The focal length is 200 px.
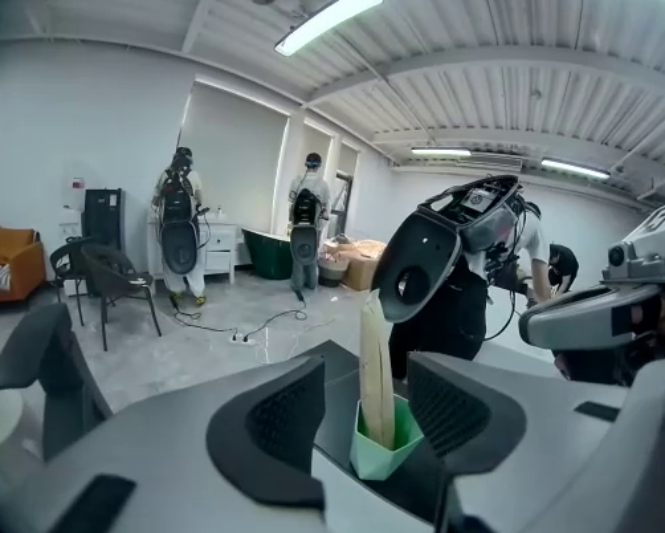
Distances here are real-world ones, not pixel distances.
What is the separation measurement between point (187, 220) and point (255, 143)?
186.4 centimetres

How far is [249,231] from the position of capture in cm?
251.5

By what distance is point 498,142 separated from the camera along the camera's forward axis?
210.2 cm

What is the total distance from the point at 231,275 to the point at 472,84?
12.236 feet

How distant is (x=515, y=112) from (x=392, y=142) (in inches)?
90.85

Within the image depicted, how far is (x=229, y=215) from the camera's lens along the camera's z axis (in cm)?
273.0

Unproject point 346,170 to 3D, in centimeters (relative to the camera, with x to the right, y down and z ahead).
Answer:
(26.0, -207.3, 402.7)

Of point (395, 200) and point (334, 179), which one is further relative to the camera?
point (395, 200)

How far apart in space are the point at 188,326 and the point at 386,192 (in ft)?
15.892

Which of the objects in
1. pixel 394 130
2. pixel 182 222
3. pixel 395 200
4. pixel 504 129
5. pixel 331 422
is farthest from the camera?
pixel 395 200

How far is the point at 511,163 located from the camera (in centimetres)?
259.1

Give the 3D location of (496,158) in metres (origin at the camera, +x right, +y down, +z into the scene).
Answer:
(3.105, -2.115, 2.763)

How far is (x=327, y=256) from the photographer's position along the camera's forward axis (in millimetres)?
2941

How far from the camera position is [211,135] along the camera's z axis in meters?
2.179

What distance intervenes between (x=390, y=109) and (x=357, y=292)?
115.80 inches

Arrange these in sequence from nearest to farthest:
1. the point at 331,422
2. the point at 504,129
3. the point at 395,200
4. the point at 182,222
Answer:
1. the point at 331,422
2. the point at 182,222
3. the point at 504,129
4. the point at 395,200

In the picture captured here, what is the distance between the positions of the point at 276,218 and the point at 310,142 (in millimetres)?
1495

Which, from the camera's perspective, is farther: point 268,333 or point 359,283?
point 359,283

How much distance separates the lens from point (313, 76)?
2085 mm

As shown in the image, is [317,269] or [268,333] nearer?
[268,333]

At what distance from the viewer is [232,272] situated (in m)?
2.425

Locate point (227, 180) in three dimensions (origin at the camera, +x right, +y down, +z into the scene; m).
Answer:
(-1.496, -1.165, 2.550)

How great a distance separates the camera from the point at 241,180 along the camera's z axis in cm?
270.1
